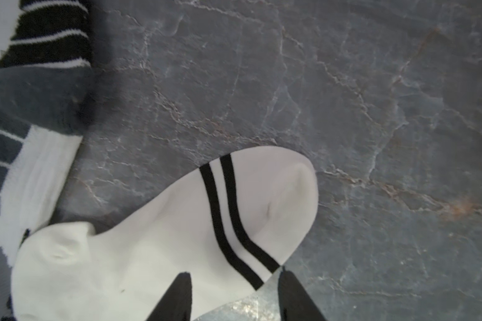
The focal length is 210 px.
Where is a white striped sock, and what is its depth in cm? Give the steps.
Location: (156, 234)
Endpoints: (15, 317), (318, 195)
Size in pixels = √((318 − 15)² + (317 − 195)²) = 327 px
Actual size ≈ 18.8 cm
Depth = focal length × actual size / size in pixels = 210 × 18.8 / 327 = 12.1 cm
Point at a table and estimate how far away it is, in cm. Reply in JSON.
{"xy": [382, 112], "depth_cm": 12.5}
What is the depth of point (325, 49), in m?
0.122
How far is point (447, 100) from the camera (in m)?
0.126
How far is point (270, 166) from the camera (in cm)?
12.4
